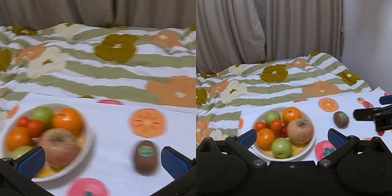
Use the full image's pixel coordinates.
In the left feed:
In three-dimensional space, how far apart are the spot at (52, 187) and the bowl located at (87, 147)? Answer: It's about 10.0 centimeters.
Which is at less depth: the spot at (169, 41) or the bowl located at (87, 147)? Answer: Pretty sure it's the bowl located at (87, 147).
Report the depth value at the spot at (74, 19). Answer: The camera is 135.7 centimeters from the spot at (74, 19).
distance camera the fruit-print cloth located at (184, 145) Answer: It's 33.1 centimeters away.
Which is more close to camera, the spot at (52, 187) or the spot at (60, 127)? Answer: Pretty sure it's the spot at (52, 187).
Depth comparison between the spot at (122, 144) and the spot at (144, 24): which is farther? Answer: The spot at (144, 24), by depth.
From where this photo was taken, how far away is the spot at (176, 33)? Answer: Looks like 111.6 centimeters.
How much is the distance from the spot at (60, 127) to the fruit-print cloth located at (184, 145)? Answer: roughly 25.3 centimeters
